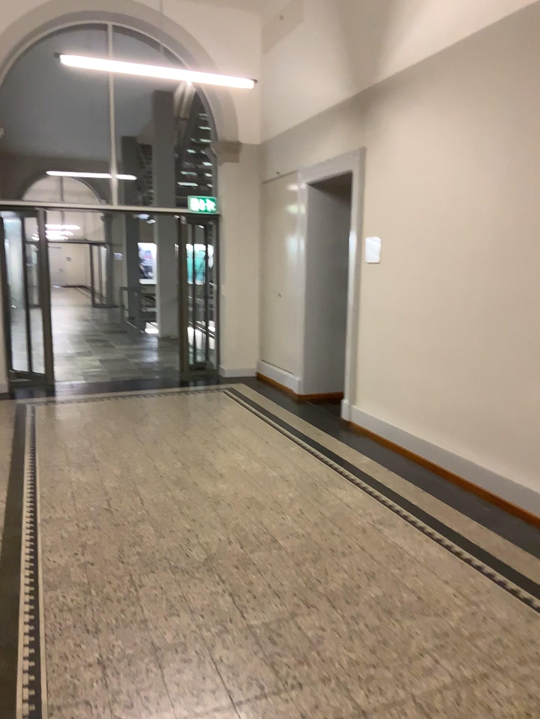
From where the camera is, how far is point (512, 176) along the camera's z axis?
3633mm

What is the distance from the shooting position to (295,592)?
2791mm

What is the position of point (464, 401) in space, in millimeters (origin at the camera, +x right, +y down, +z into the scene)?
(1354, 348, 4148)

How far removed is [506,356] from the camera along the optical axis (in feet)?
12.3

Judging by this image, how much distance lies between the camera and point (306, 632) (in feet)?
8.17

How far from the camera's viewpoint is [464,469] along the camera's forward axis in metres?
4.16

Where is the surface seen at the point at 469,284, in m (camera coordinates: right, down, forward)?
(1.36, -0.46, 4.04)

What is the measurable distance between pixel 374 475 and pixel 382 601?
1.67m

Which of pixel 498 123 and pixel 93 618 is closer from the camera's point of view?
pixel 93 618

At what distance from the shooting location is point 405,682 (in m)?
2.19

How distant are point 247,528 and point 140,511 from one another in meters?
0.70

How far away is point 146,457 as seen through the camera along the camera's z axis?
15.3 ft

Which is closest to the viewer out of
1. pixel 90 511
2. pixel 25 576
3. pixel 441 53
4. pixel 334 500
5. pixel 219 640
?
pixel 219 640

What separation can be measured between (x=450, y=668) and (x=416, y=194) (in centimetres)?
336

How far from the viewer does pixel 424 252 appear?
14.8ft

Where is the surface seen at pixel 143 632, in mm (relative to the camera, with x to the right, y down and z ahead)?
(-519, 1161, 2473)

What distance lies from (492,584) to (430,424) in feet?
5.73

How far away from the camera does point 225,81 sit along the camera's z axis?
15.9 ft

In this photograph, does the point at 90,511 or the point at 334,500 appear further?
the point at 334,500

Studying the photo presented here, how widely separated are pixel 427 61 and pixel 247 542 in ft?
11.8

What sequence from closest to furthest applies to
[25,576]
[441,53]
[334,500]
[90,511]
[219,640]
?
1. [219,640]
2. [25,576]
3. [90,511]
4. [334,500]
5. [441,53]

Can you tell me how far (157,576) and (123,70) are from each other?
11.7ft
